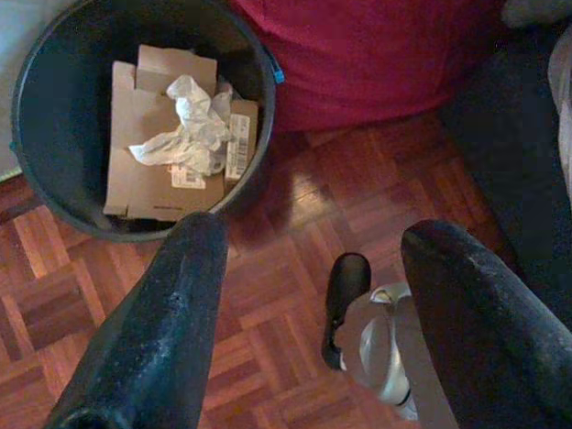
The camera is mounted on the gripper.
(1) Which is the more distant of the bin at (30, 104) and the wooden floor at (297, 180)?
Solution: wooden floor
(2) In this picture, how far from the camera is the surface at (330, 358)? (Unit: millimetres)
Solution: 616
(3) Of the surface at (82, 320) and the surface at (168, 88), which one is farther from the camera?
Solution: surface at (82, 320)
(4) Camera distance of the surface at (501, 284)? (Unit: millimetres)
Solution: 67
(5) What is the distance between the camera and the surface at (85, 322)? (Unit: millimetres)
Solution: 682
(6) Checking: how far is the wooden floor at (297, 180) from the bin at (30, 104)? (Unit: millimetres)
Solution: 403
